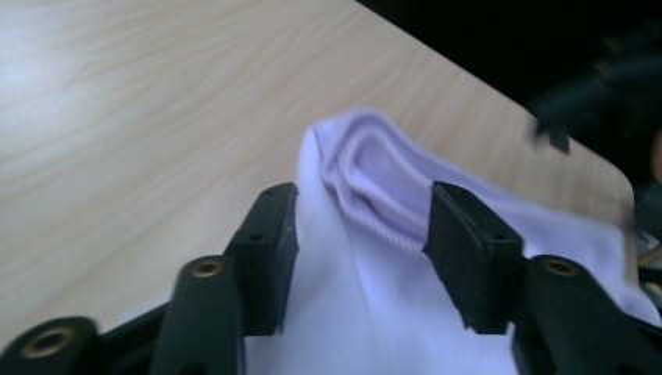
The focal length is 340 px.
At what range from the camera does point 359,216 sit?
21.6cm

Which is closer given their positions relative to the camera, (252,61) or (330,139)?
(330,139)

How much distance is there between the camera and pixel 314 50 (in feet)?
1.04

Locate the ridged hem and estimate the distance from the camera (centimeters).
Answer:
(375,194), 22.8 centimeters

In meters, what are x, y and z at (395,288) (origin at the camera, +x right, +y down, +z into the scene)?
(0.039, 0.059, 0.197)

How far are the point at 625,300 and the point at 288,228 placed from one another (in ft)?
0.90

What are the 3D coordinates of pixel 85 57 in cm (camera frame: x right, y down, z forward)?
(-16.8, -8.9, 23.0)

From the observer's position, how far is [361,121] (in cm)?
26.8

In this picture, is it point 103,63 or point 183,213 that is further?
point 103,63

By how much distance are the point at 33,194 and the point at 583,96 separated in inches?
11.13

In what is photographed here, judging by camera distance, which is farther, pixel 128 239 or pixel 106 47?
pixel 106 47

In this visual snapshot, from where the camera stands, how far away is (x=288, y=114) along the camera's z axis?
0.843 feet

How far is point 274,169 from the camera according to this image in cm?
22.3

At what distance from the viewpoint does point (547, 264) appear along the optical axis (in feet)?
0.22

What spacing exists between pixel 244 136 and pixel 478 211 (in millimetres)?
180

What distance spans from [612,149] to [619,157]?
0.01m

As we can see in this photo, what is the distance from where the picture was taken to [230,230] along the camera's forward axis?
0.621 ft

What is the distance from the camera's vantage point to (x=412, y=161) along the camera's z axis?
0.27 m
